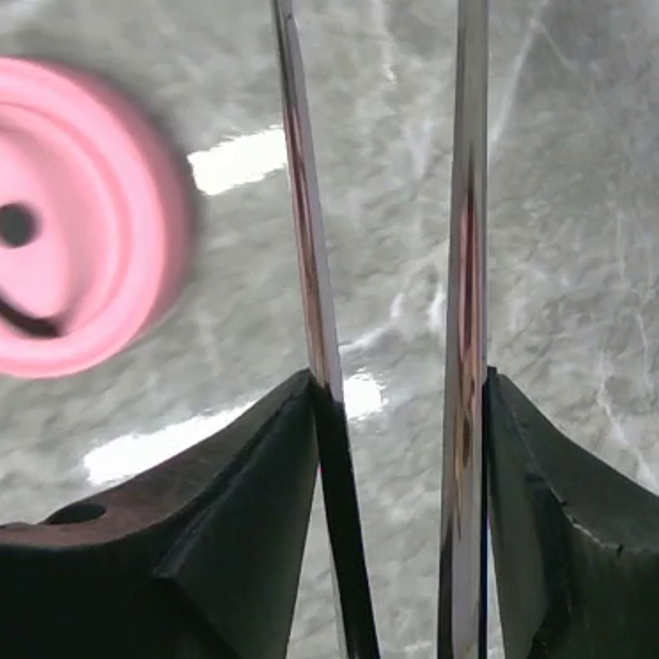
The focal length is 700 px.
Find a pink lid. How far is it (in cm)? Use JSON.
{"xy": [23, 213], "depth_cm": 26.1}
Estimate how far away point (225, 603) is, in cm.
8.1
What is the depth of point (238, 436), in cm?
10.4
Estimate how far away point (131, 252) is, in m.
0.26
